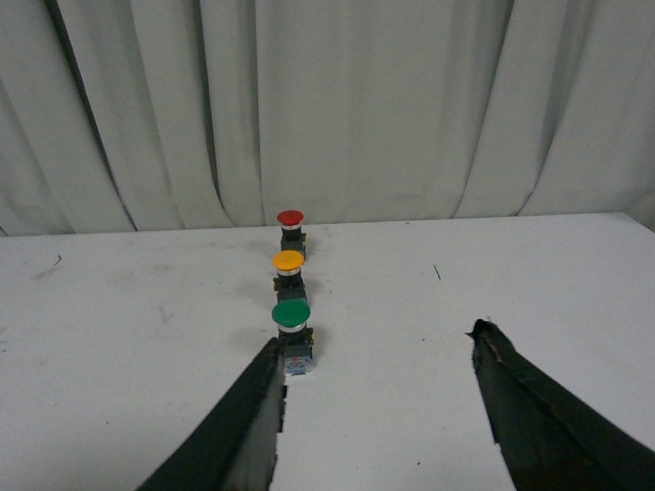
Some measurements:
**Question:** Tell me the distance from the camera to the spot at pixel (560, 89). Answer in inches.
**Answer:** 23.5 inches.

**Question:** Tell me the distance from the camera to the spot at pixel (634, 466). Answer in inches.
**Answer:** 2.3 inches.

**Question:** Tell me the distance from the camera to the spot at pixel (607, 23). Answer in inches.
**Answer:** 21.0 inches.

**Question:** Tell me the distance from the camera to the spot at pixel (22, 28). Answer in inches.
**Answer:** 20.1 inches.

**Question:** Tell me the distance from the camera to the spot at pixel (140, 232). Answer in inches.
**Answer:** 28.0 inches.

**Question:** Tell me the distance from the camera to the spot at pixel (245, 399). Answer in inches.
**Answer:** 3.0 inches.

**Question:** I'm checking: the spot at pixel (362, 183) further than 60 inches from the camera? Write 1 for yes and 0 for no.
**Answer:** 0

